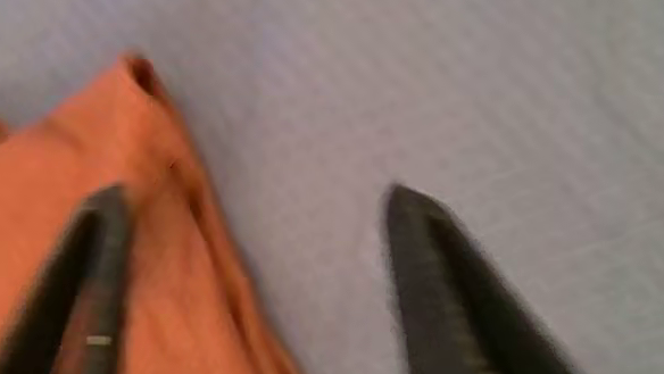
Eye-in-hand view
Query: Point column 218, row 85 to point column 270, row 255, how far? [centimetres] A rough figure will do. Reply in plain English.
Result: approx 6 centimetres
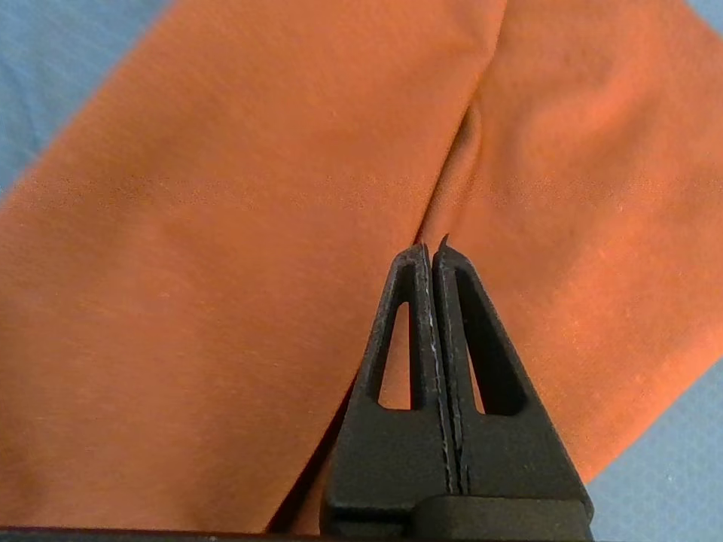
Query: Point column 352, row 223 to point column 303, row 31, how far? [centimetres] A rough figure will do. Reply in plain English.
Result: approx 7 centimetres
